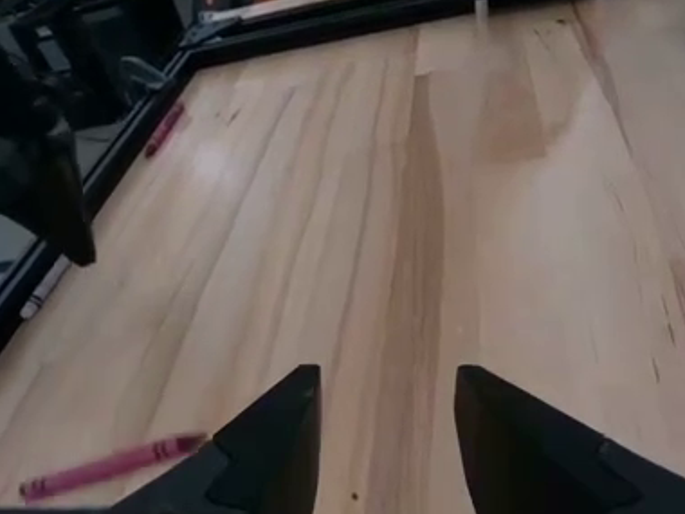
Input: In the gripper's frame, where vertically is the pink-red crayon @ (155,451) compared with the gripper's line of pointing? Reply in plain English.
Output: Offset is 11.2 cm down.
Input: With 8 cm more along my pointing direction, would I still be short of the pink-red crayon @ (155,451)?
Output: Yep
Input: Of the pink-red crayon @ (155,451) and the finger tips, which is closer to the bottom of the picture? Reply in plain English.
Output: The pink-red crayon @ (155,451) is nearer the bottom of the picture than the finger tips.
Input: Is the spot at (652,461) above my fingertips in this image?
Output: Nope.
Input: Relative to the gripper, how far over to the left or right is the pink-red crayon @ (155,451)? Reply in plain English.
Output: Roughly 10.2 cm left for the pink-red crayon @ (155,451).
